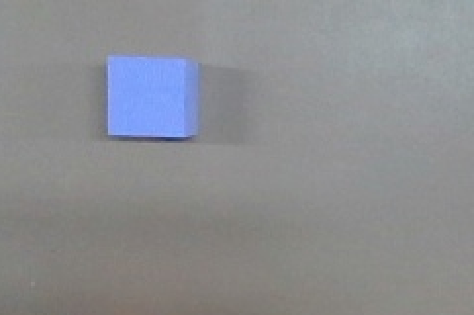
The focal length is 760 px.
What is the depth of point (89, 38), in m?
0.630
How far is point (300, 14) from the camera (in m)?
0.622
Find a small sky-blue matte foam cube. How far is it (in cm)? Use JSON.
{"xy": [151, 90], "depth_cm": 57.6}
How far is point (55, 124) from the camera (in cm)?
64.3
